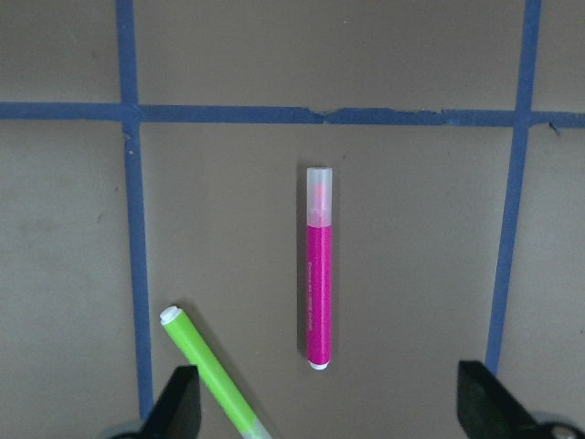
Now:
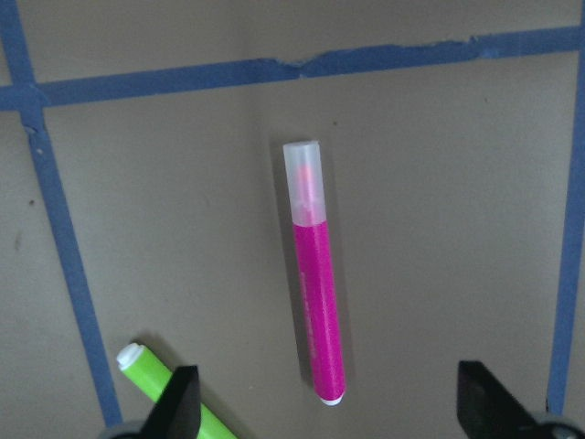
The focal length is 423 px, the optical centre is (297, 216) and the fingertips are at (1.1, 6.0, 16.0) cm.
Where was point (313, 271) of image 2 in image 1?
[318, 262]
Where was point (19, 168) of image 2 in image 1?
[113, 163]
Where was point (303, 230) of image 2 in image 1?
[314, 230]
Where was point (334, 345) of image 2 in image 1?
[326, 322]
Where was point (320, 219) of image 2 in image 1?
[327, 223]
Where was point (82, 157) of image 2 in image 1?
[161, 160]
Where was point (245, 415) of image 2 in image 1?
[250, 376]
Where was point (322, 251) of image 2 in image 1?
[325, 247]
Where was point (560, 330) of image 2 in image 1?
[494, 330]
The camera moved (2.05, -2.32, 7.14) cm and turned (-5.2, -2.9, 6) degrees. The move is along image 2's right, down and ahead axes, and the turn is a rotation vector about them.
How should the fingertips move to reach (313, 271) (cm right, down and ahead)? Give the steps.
Match in image 1: (318, 262)
Lens distortion: small
Corrected for the turn = (318, 262) rotated by (5.2, 2.9, -6) degrees = (342, 220)
Shift in y = 220 - 271 = -51 px
Pixels from centre = 220 - 216 = 4 px
Depth = (focal length * move down - pixels from centre * move ahead) / shift = (423 * (-2.32) - 4 * 7.14) / (-51) = (-981.36 - 28.56) / (-51) = -1009.92 / (-51) = 19.8 cm
Right of the camera = (x - centre x) * depth / focal length = (313 - 297) * 19.8 / 423 = 0.7 cm
Down from the camera = (y - centre y) * depth / focal length = (271 - 216) * 19.8 / 423 = 2.6 cm
Offset = (right, down, depth) - fingertips = (0.7, 2.6, 19.8) - (1.1, 6.0, 16.0) = (-0.4, -3.4, 3.8) cm
Would closing now pinch that exact spot? no
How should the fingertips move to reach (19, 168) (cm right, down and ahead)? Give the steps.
Match in image 1: (113, 163)
Lens distortion: small
Corrected for the turn = (113, 163) rotated by (5.2, 2.9, -6) degrees = (129, 143)
Shift in x = 129 - 19 = 110 px
Pixels from centre = 129 - 297 = -168 px
Depth = (focal length * move right - pixels from centre * move ahead) / shift = (423 * 2.05 - (-168) * 7.14) / 110 = (867.15 - (-1199.52)) / 110 = 2066.67 / 110 = 18.8 cm
Right of the camera = (x - centre x) * depth / focal length = (19 - 297) * 18.8 / 423 = -12.4 cm
Down from the camera = (y - centre y) * depth / focal length = (168 - 216) * 18.8 / 423 = -2.1 cm
Offset = (right, down, depth) - fingertips = (-12.4, -2.1, 18.8) - (1.1, 6.0, 16.0) = (-13.5, -8.1, 2.8) cm
Would closing now pinch that exact spot? no
